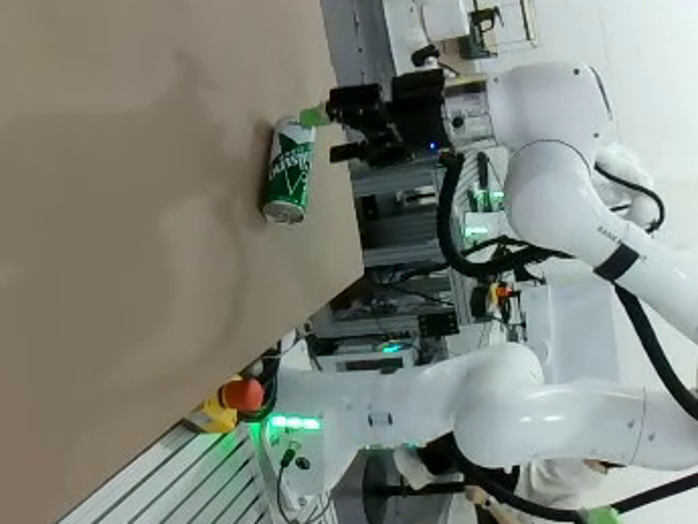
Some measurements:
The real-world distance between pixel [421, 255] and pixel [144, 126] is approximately 2.265 metres.
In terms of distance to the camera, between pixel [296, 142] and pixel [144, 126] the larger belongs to pixel [296, 142].
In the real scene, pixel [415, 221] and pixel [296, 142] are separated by 2.133 metres, point to point.
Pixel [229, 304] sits 0.753 metres from the camera.
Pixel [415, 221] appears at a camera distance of 2.946 metres.
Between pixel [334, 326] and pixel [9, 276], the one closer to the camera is pixel [9, 276].
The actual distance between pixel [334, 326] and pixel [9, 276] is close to 2.750 metres.
